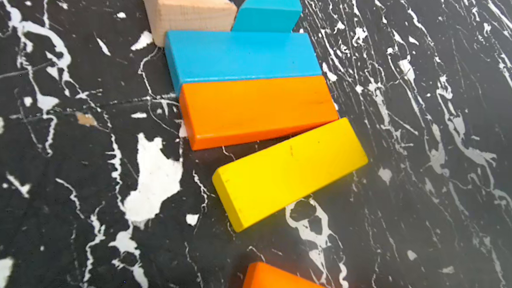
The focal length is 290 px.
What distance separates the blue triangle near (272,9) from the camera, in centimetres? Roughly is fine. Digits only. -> 16
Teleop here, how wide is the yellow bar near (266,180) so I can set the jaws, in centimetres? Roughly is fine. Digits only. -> 3
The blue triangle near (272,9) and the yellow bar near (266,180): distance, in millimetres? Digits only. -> 89
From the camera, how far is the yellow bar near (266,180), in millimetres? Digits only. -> 147
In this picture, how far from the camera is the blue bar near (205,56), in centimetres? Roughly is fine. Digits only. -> 15
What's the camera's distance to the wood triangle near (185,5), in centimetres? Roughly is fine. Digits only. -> 14
